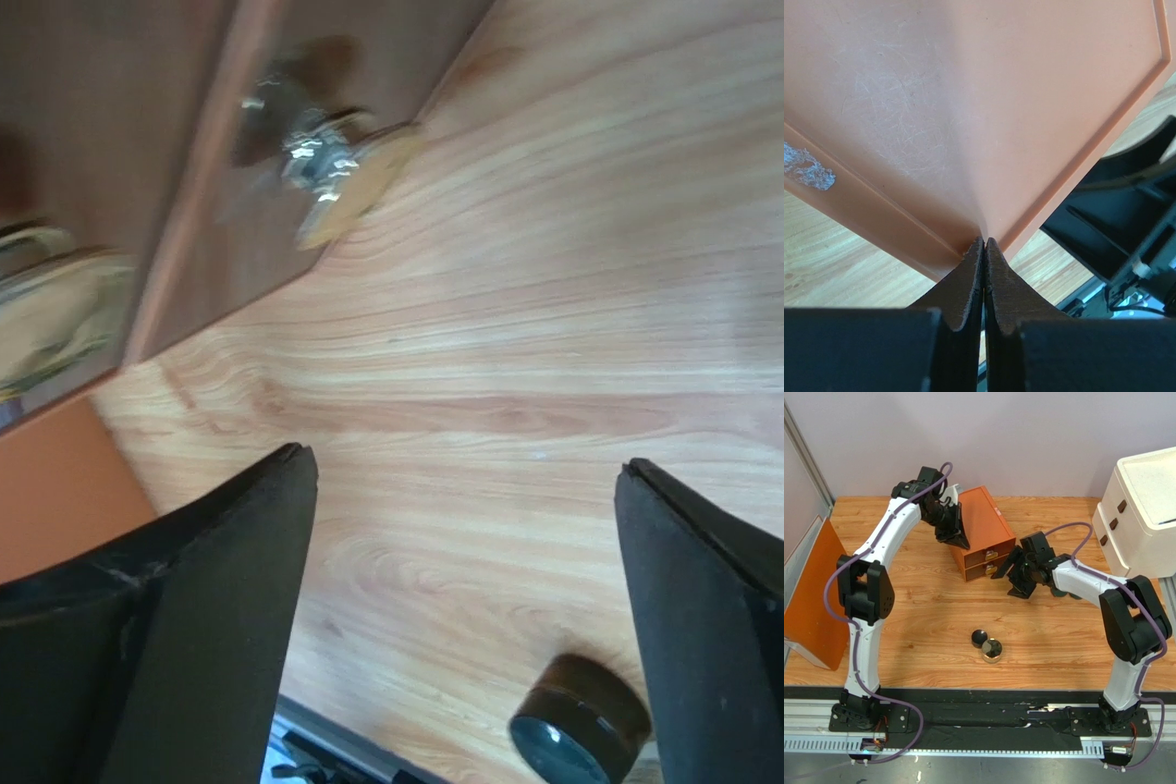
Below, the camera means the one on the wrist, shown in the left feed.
### how far the black round pot @ column 578, row 735 from gripper fingers
a: 9.1 centimeters
b: 14.8 centimeters
c: 24.0 centimeters
d: 39.0 centimeters
b

